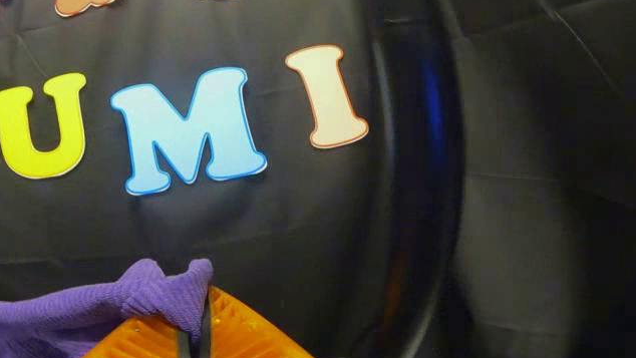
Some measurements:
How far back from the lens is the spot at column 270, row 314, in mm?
I'd estimate 817 mm.

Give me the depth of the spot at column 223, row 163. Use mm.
759 mm, roughly.

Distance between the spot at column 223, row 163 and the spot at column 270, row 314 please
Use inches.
The distance is about 19.2 in.

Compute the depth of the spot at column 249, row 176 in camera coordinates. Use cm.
Approximately 78.2 cm.

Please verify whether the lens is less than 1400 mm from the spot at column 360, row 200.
yes

